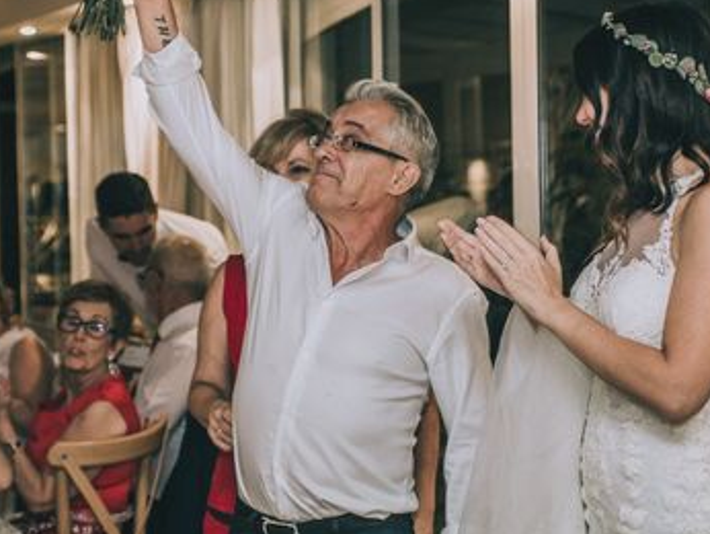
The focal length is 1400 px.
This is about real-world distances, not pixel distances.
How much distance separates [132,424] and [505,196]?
160 centimetres

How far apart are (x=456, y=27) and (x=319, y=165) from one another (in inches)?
98.7

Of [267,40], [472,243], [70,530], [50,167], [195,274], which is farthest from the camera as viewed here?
[50,167]

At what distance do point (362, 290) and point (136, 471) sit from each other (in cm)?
165

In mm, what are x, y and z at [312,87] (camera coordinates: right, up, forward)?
(-179, 762, 5933)

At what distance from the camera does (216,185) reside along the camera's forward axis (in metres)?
2.71

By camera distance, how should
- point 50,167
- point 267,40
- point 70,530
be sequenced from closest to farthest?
point 70,530 → point 267,40 → point 50,167

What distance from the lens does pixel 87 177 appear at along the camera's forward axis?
24.6ft

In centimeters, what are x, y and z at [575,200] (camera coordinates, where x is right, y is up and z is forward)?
(72, 22, 459)

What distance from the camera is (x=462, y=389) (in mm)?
2649

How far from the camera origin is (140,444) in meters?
3.79

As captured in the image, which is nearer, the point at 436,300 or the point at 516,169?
the point at 436,300

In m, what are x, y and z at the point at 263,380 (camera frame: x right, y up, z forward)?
(-0.17, -0.21, 2.57)

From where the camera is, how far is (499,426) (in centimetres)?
259

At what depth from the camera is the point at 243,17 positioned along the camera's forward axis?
6121 millimetres

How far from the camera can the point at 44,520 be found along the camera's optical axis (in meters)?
4.04

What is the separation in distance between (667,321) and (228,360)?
110cm

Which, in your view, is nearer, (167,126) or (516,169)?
(167,126)

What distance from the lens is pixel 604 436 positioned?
2.45 meters

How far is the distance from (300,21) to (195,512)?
2.44 meters

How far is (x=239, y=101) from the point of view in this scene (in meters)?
6.12

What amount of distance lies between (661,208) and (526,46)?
2.36 m
